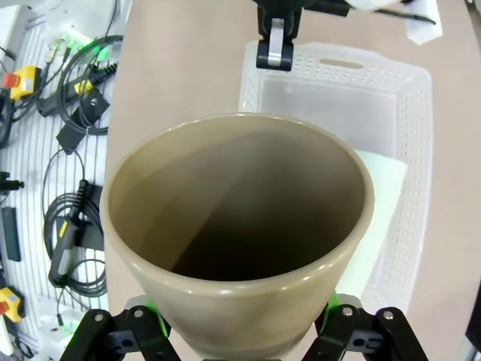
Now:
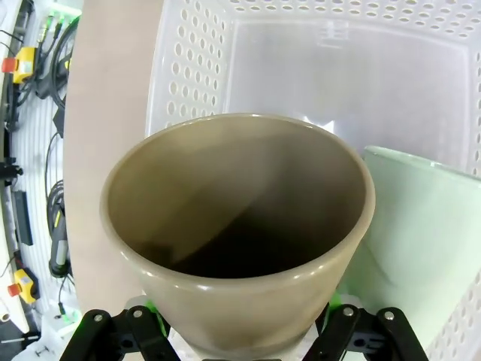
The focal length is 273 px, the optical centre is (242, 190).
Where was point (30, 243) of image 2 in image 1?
[18, 259]
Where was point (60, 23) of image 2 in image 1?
[69, 48]
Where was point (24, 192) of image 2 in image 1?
[13, 209]
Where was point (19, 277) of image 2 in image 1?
[5, 295]
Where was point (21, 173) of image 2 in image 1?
[22, 186]
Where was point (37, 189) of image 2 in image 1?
[30, 205]
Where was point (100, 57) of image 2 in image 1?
[149, 87]
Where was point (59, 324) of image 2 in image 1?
[58, 336]
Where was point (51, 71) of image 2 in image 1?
[59, 91]
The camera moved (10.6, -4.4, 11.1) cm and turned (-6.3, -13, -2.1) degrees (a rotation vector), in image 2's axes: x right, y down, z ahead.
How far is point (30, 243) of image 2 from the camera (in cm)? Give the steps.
Same point in image 1: (18, 259)
Lens distortion: too large to triangulate
Depth by eye ≈ 58.4 cm
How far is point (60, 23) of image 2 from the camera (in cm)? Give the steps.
Same point in image 1: (69, 48)
Lens distortion: too large to triangulate
Depth by eye ≈ 38.7 cm
